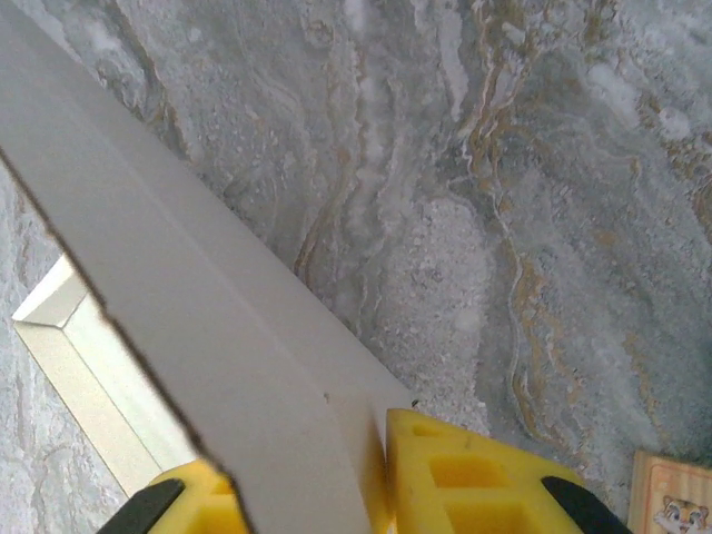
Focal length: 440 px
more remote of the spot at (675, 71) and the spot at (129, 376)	the spot at (129, 376)
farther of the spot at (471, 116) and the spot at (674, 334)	the spot at (471, 116)
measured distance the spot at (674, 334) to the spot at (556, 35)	16.2 centimeters
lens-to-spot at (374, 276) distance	23.0 centimeters
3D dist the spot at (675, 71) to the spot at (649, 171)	5.3 centimeters
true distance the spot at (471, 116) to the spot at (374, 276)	10.1 centimeters
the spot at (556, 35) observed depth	22.9 centimeters
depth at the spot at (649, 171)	20.4 centimeters
